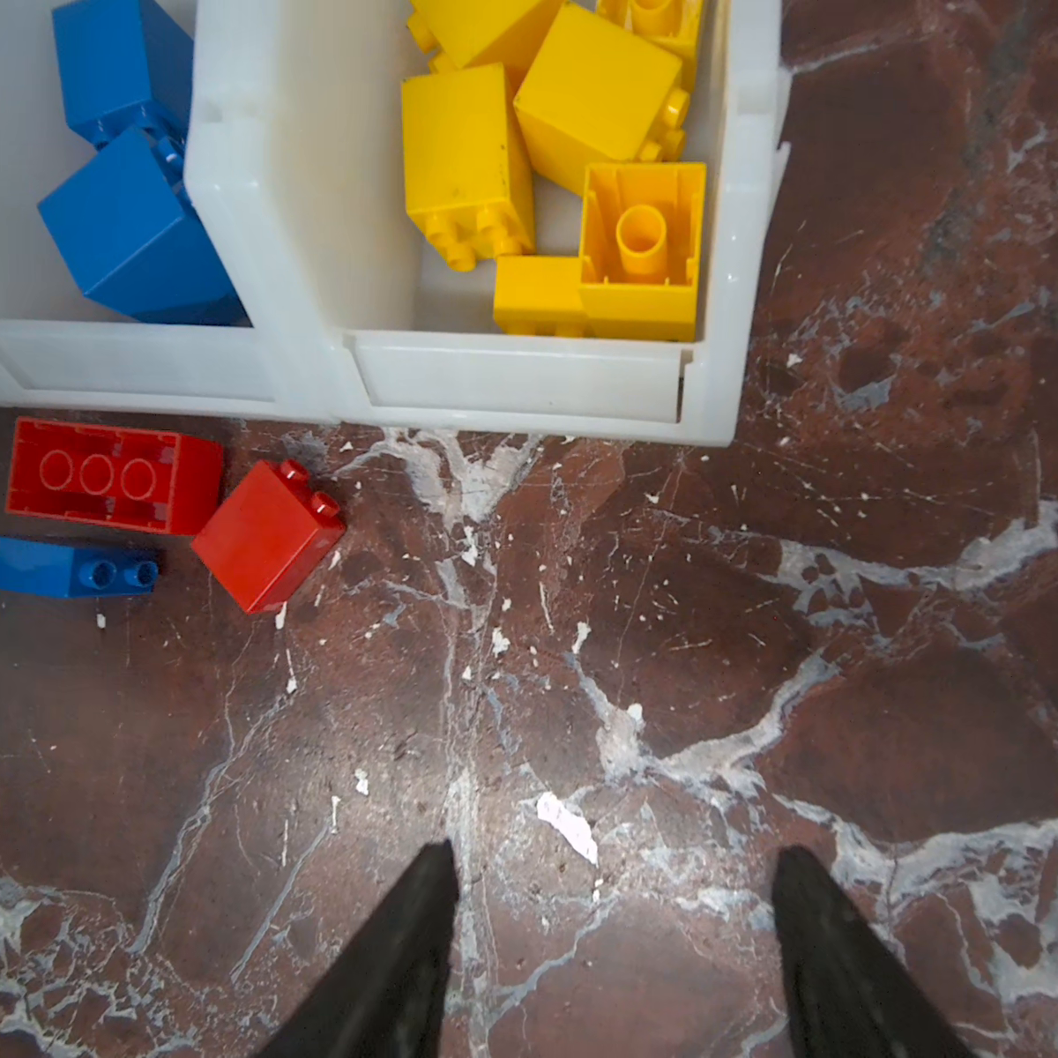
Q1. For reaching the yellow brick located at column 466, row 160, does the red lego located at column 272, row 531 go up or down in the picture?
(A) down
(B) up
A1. (B)

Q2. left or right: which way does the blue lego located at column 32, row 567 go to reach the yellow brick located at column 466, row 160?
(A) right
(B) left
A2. (A)

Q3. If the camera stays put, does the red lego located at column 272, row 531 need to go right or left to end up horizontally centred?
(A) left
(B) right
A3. (B)

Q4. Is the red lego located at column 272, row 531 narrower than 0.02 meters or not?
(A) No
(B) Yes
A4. (A)

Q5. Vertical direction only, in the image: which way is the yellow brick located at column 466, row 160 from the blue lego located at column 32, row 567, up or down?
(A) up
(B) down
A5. (A)

